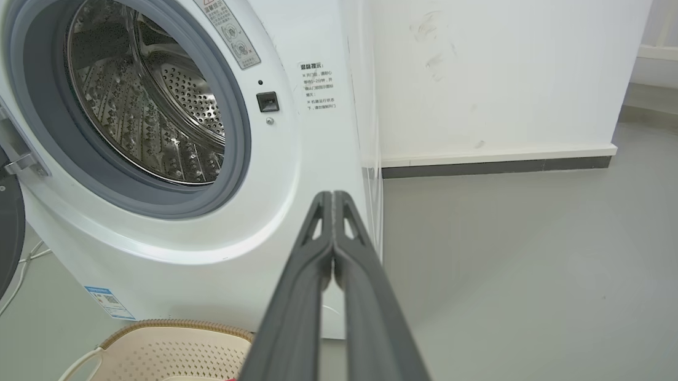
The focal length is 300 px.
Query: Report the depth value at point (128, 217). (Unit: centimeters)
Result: roughly 48.7 cm
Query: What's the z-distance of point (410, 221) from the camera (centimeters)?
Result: roughly 86.1 cm
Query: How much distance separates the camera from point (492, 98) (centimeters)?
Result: roughly 84.2 cm
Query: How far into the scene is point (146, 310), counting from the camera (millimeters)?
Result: roughly 620 mm
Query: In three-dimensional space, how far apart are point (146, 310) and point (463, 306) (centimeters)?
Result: roughly 65.8 cm
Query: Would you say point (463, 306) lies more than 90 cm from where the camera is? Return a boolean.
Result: false
